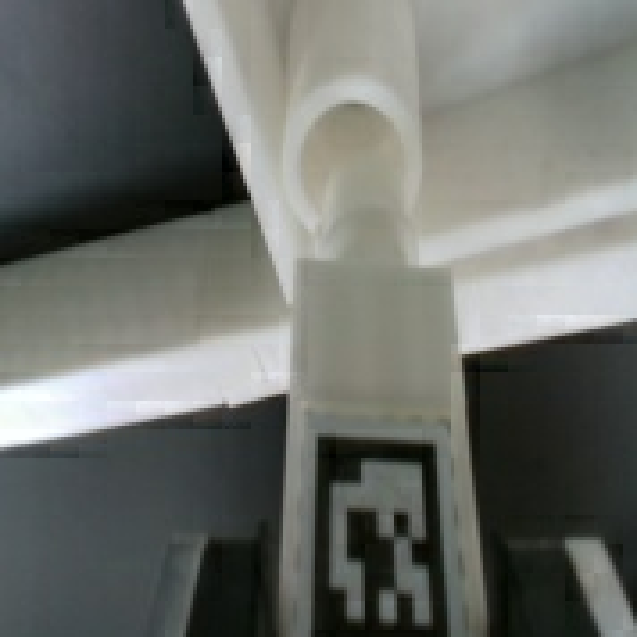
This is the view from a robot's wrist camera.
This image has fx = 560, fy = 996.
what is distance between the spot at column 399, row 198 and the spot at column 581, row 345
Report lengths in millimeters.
145

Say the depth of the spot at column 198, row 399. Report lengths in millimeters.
182

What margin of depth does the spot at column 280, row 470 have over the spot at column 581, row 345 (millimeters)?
57

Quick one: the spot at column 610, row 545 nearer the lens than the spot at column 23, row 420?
No.

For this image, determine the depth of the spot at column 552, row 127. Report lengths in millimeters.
146

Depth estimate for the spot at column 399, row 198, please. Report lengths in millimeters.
100

